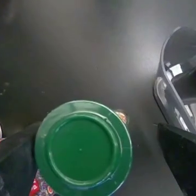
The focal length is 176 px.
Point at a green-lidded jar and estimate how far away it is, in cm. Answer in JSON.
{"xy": [83, 147], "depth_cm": 7.7}
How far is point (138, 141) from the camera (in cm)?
17.2
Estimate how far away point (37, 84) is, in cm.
20.3
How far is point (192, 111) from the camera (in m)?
0.165
